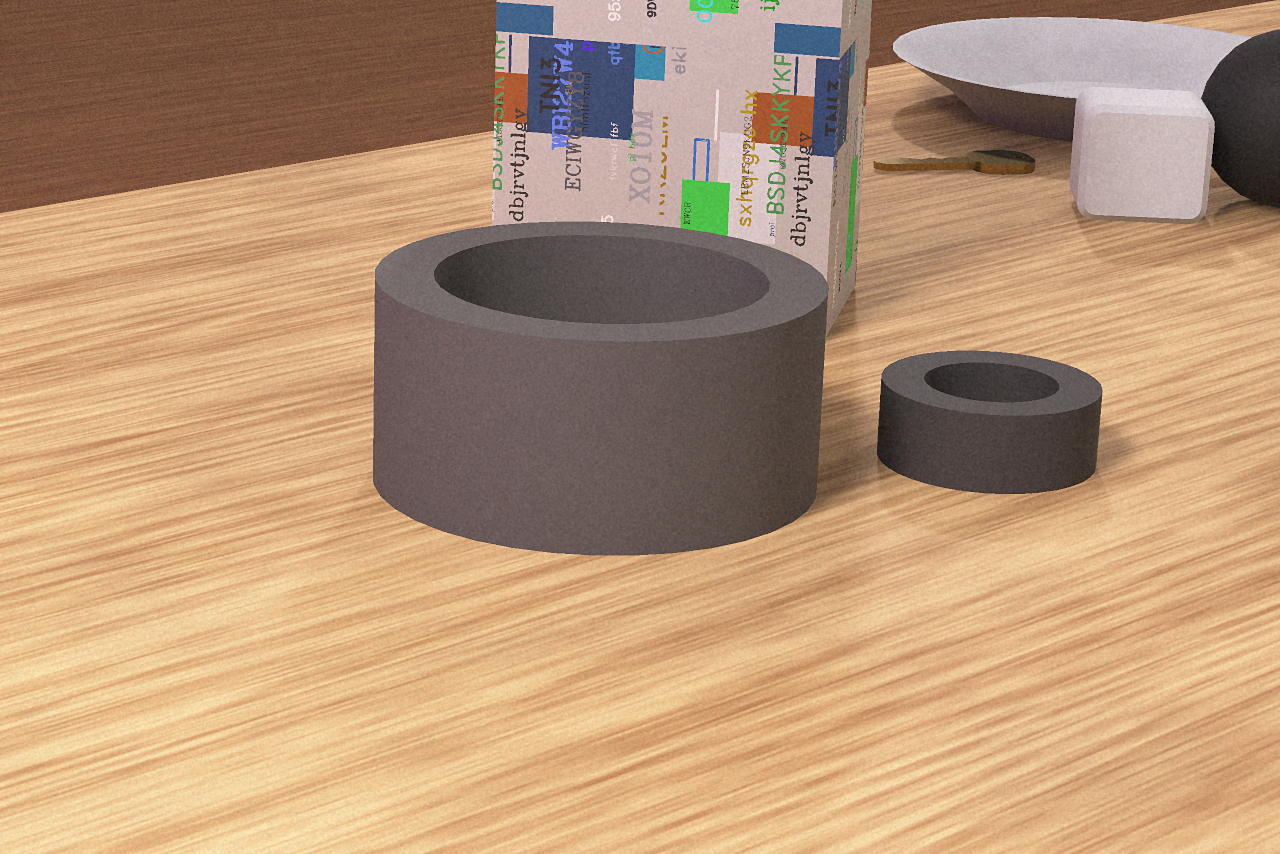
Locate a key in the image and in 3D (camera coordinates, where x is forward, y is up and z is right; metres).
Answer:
(972, 161), at (1.028, 0.088, 0.110)

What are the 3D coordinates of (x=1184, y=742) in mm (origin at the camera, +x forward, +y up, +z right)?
(581, -59, 102)

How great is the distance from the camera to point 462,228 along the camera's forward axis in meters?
0.930

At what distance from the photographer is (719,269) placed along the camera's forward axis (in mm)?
725

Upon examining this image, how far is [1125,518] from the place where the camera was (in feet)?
2.298

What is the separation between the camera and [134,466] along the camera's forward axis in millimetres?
710

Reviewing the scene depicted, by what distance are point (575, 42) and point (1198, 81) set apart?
0.401 metres

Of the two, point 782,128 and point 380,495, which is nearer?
point 380,495

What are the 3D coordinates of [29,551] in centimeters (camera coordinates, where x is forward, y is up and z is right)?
(65.5, -2.6, -12.9)

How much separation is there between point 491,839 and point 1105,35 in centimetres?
71.2

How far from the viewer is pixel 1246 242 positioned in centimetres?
94.9

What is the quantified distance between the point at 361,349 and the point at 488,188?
0.184 metres

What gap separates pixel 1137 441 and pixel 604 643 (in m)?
0.193

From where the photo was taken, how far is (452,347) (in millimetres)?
662

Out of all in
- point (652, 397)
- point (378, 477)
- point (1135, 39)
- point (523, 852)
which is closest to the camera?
point (523, 852)

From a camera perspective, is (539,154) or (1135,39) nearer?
(539,154)

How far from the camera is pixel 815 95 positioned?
0.806m

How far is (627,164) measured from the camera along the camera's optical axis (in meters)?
0.822
